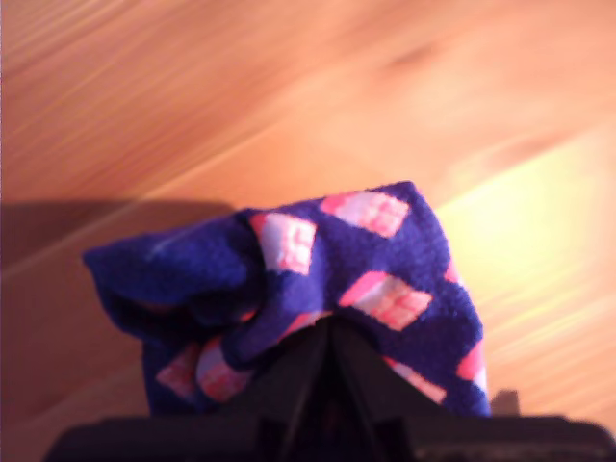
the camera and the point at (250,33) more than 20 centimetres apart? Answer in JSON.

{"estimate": false}

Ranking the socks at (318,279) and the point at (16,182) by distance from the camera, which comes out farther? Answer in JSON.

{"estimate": "point at (16,182)"}

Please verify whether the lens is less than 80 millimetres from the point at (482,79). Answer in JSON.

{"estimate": false}

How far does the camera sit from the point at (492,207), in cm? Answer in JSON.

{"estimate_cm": 13.0}

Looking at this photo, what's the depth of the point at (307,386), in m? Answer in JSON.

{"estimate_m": 0.092}

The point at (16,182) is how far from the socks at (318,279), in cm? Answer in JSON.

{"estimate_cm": 10.8}

